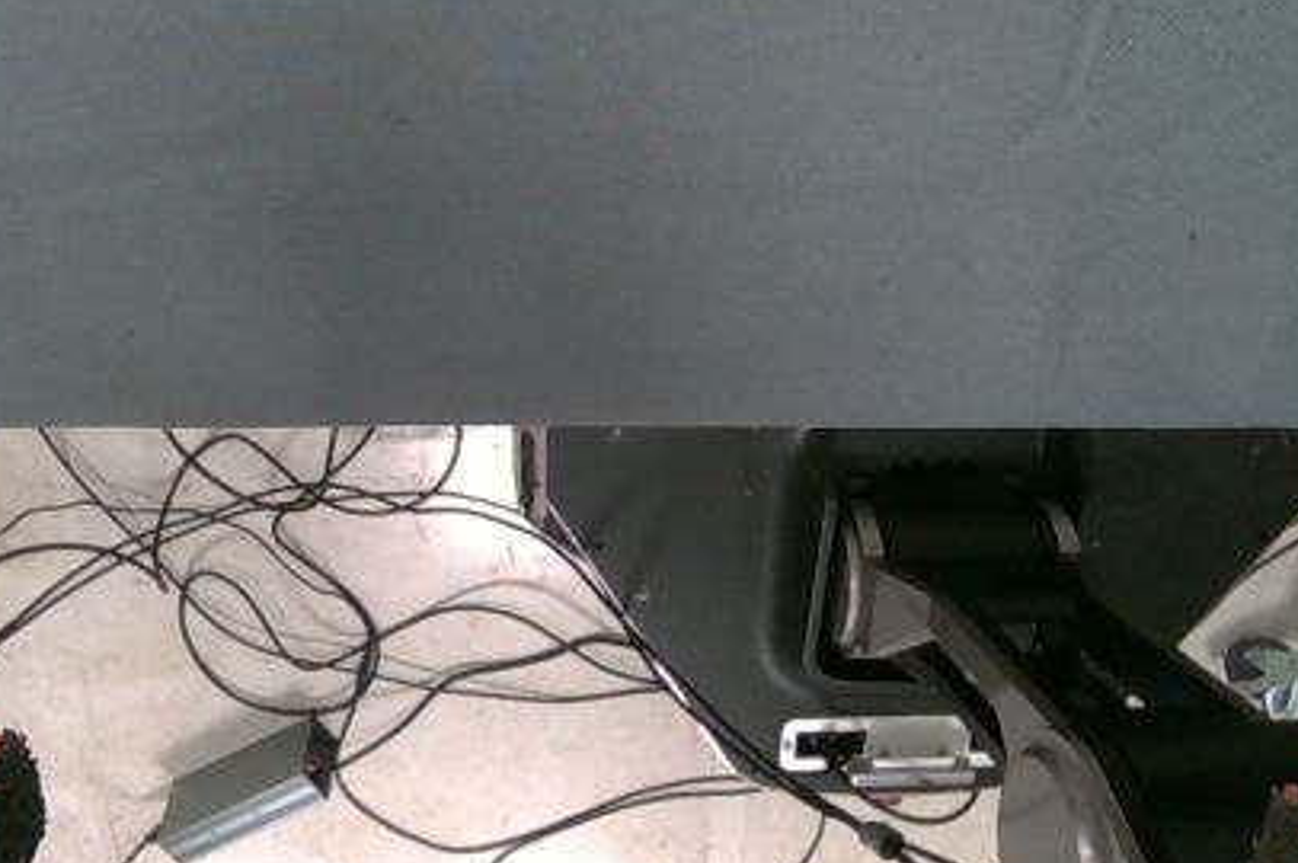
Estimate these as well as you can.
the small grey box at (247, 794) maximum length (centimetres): 23.4
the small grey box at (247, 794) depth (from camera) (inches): 54.8
